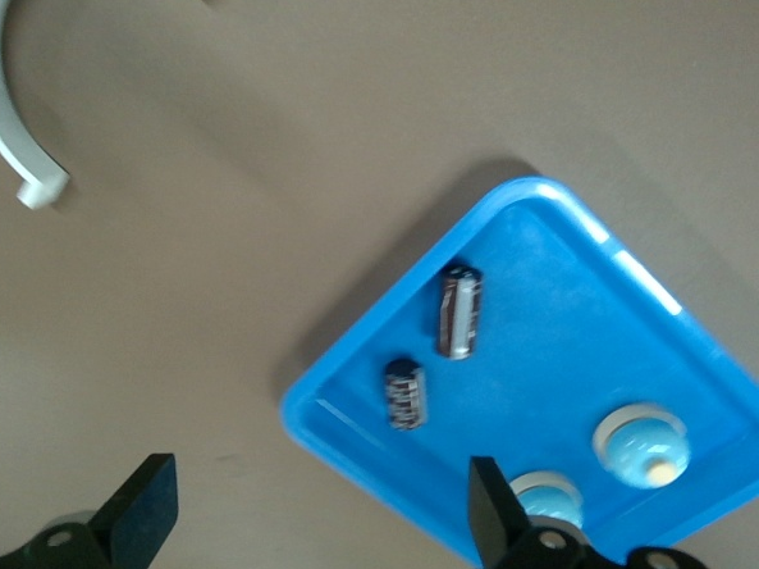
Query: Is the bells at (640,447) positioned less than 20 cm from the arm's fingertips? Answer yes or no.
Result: no
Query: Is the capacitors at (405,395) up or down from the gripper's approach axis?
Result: down
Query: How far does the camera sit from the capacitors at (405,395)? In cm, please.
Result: 36.2 cm
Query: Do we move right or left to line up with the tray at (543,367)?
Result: right
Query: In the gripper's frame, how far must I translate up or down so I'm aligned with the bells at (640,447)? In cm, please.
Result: 7.0 cm down
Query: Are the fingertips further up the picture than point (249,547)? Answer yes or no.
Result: yes
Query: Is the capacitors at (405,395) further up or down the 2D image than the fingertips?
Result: up
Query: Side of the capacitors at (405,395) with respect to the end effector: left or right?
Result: right
